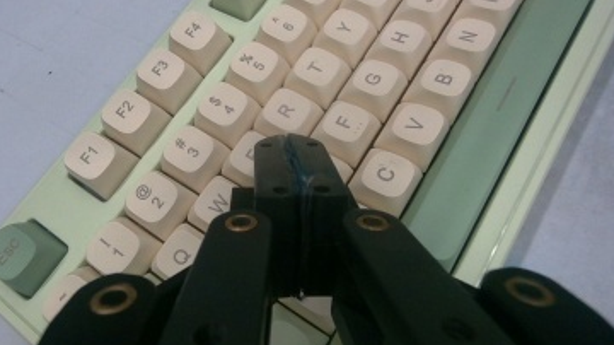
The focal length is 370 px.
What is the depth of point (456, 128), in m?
0.114
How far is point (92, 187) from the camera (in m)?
0.122
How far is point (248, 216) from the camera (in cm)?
8.0
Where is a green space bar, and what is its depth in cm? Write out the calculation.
Position in the image: (440, 217)
Endpoints: (469, 99), (522, 128)
Apparent span = √((522 - 469)² + (128 - 99)²) = 60 px
Real span ≈ 1.7 cm
Distance from the camera = focal length · real span / apparent span = 370 · 1.7 / 60 = 10.5 cm
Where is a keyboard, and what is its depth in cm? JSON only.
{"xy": [427, 76], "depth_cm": 11.8}
